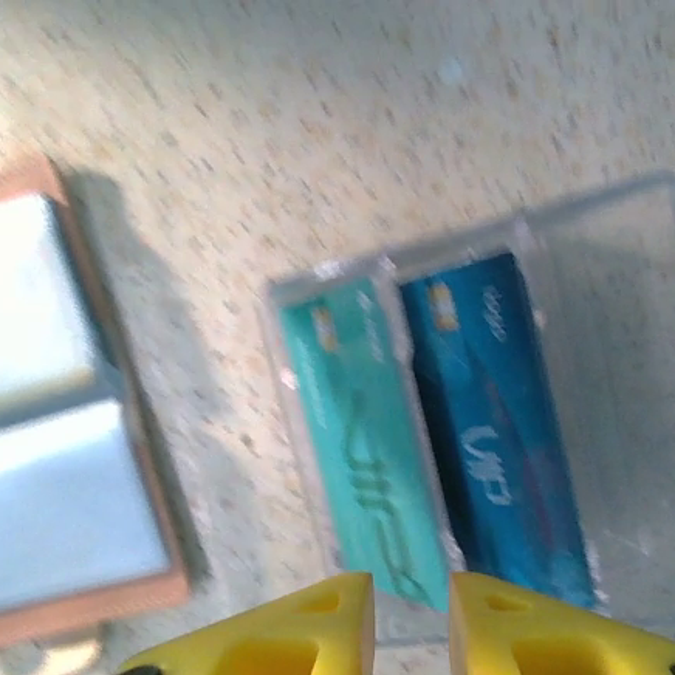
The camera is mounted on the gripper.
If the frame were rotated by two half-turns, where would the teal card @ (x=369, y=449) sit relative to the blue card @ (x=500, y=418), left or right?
Left

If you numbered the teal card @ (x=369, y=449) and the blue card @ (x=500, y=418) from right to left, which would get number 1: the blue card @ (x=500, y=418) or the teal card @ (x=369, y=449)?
The blue card

